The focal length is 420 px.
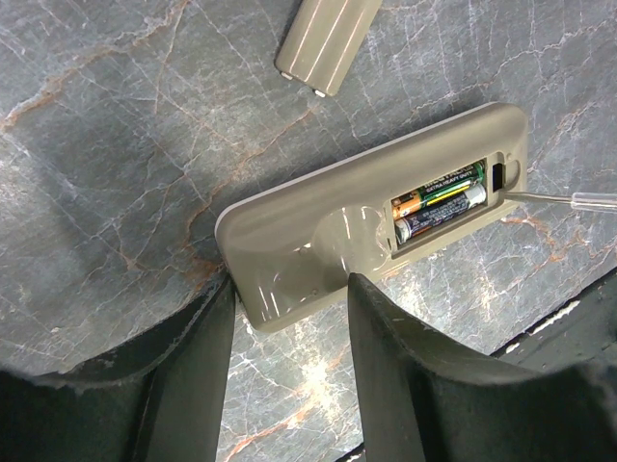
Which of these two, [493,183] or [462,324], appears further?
[462,324]

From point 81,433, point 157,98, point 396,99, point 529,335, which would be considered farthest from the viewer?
point 529,335

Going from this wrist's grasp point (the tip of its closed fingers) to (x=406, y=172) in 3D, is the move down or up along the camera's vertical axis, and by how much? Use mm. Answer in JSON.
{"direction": "up", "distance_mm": 39}

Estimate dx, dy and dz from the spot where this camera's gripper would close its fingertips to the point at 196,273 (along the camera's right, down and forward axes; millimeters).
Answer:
(-32, -4, -5)

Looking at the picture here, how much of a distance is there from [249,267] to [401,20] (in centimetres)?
10.2

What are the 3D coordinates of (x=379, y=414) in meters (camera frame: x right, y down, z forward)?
(0.016, 0.041, 0.094)

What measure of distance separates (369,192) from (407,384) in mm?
83

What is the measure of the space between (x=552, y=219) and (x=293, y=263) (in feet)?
0.55

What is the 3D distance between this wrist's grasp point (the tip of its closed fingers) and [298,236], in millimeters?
22

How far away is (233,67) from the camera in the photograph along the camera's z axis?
127mm

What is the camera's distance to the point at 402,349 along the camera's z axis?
8.2 cm

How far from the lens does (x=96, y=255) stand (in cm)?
12.6

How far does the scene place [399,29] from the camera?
0.15m

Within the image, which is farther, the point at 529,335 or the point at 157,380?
the point at 529,335

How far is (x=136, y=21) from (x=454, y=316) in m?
0.19

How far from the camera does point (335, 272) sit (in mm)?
145

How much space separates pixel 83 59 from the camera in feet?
0.36

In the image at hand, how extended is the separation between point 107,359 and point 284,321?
0.246 ft

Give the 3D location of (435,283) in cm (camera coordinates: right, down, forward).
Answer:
(6.1, 2.6, 20.5)

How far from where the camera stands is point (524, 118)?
16.5 cm

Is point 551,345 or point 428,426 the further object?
point 551,345

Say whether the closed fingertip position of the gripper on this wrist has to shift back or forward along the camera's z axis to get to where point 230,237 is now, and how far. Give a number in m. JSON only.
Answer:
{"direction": "back", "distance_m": 0.020}

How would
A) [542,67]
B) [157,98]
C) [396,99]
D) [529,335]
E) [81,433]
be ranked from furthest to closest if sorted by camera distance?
[529,335]
[542,67]
[396,99]
[157,98]
[81,433]

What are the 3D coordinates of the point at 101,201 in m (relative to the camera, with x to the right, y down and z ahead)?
(-0.062, -0.009, 0.122)

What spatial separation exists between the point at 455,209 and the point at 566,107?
0.314ft

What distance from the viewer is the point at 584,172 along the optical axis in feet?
0.76

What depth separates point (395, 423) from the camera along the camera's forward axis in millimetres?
79
